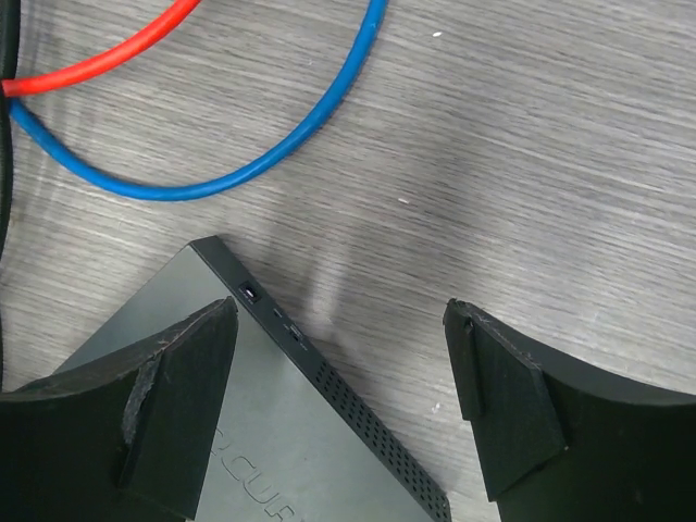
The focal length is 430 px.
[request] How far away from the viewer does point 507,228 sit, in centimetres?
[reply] Close to 16.9 centimetres.
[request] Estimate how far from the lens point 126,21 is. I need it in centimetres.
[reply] Estimated at 17.2 centimetres.
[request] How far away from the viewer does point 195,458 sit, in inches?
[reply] Approximately 4.4 inches.
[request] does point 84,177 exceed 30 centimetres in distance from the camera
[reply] No
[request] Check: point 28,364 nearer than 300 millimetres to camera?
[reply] Yes
